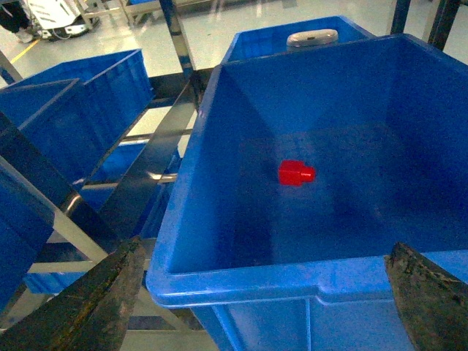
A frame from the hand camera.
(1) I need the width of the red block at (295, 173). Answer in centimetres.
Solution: I'd estimate 6.3 centimetres.
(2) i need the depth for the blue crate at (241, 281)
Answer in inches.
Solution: Estimated at 7.2 inches.
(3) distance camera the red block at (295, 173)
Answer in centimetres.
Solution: 49.7 centimetres from the camera.
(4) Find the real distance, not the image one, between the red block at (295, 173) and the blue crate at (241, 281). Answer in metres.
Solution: I'd say 0.336 metres.
